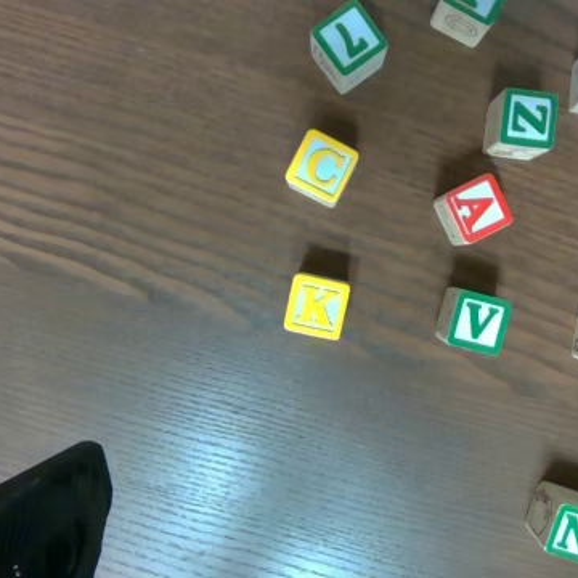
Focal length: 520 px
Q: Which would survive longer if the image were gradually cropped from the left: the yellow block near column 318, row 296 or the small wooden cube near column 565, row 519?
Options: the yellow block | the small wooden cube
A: the small wooden cube
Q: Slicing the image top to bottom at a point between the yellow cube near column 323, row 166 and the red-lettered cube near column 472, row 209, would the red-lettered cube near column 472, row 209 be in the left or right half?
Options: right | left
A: right
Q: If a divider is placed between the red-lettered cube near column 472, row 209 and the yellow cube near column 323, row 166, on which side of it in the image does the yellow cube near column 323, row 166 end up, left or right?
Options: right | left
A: left
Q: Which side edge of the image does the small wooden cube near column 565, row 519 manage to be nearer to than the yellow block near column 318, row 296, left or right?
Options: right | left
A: right
